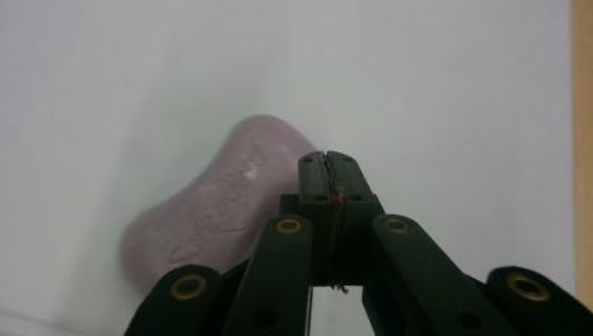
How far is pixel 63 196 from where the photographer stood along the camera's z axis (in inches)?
5.94

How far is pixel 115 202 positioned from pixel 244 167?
68 mm

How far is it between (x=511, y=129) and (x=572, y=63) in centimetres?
6.3

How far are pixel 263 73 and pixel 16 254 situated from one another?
15.1 cm

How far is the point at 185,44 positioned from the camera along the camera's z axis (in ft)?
0.58

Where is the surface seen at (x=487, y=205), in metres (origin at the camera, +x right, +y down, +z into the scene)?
(0.099, 0.019, 0.157)

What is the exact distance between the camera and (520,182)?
6.34 inches

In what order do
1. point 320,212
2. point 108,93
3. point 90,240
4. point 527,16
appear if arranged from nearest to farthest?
point 320,212, point 90,240, point 108,93, point 527,16

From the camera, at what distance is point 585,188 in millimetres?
161

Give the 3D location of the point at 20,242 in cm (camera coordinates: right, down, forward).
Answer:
(-13.2, 3.6, 14.4)

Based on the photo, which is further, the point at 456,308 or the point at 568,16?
the point at 568,16

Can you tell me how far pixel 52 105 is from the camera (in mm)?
164

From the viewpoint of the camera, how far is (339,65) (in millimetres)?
177

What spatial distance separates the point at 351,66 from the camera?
17.7cm

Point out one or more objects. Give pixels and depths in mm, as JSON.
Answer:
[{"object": "soap", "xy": [217, 203], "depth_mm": 138}]

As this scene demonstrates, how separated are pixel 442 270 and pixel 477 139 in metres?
0.13

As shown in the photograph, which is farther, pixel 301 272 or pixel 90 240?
pixel 90 240

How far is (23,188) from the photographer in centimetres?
15.1
